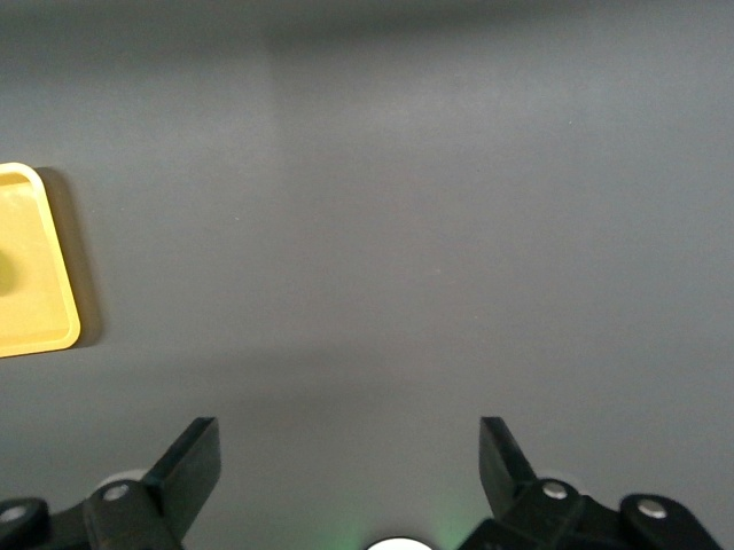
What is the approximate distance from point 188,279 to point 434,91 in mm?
432

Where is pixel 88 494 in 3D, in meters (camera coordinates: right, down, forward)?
(-0.456, 0.354, 0.713)

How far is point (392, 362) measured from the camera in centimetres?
65.4

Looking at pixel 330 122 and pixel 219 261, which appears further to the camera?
pixel 219 261

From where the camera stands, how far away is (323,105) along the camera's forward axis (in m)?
0.594

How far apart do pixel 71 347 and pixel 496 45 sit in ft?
2.453

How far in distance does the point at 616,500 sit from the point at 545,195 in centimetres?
48.5

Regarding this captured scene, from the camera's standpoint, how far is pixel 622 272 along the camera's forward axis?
61.8 centimetres

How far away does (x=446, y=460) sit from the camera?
26.73 inches

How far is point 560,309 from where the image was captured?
2.072ft

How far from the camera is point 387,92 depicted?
58.8 cm

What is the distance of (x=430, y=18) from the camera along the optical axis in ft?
1.872

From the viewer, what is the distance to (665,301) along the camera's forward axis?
62.4cm

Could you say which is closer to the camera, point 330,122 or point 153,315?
point 330,122

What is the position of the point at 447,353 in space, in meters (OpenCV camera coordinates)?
(0.114, 0.112, 0.649)

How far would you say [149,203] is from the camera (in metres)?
0.626

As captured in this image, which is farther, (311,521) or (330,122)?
(311,521)

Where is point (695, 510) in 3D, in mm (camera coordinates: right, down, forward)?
(501, 360, 678)

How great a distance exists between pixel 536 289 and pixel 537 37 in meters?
0.334

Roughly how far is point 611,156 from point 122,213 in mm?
684

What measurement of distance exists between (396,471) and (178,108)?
61.8 cm
